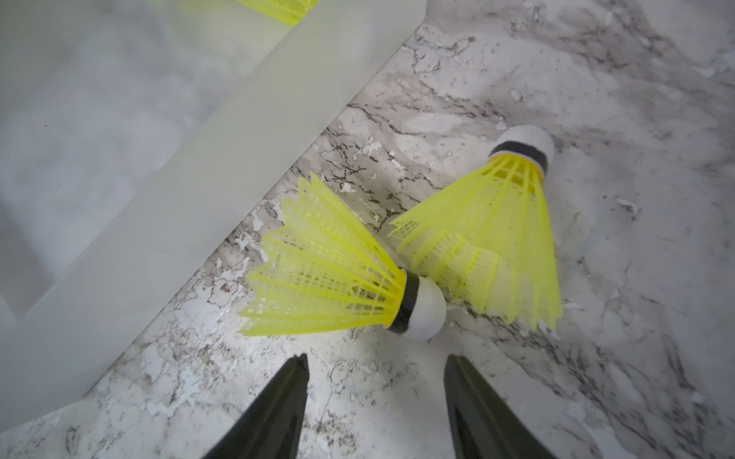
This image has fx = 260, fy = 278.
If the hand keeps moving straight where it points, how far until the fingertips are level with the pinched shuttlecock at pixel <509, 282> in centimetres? 3.8 cm.
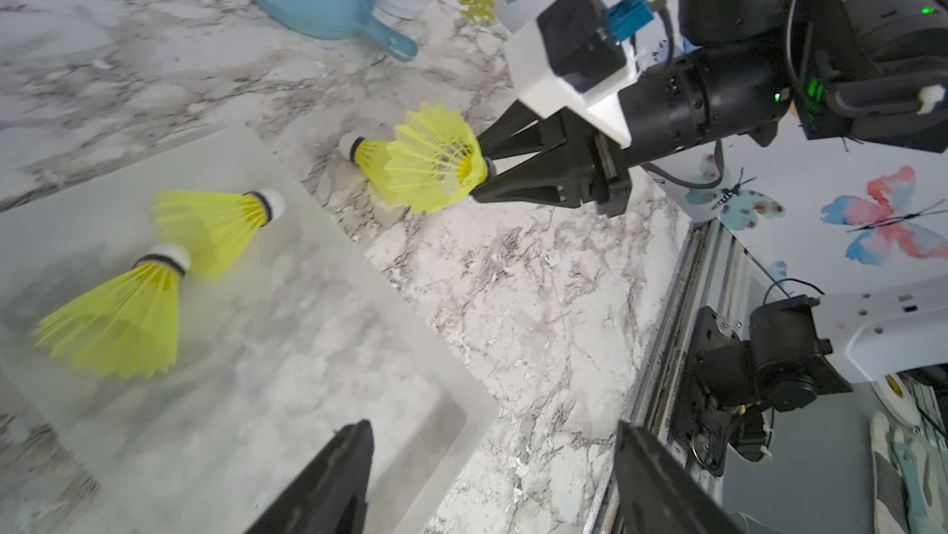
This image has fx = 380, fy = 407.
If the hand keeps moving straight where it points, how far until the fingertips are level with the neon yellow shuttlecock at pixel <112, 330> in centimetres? 10.9 cm.
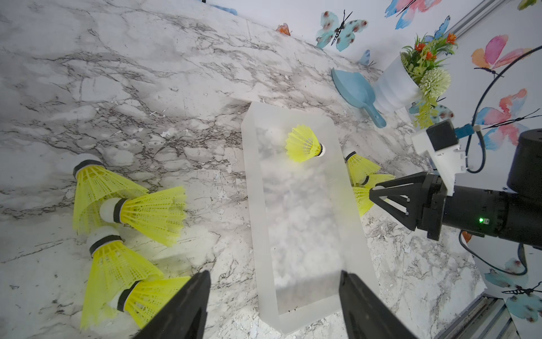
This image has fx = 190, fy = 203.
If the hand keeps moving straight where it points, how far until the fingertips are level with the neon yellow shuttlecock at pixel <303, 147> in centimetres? 25.3 cm.
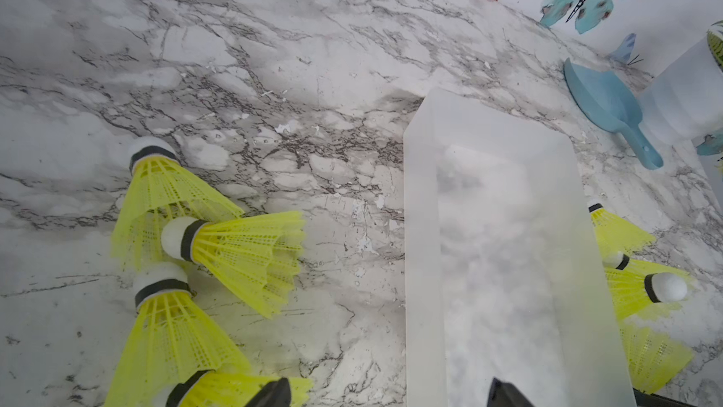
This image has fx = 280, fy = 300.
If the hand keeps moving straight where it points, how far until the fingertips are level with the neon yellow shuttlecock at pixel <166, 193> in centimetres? 8.4 cm.
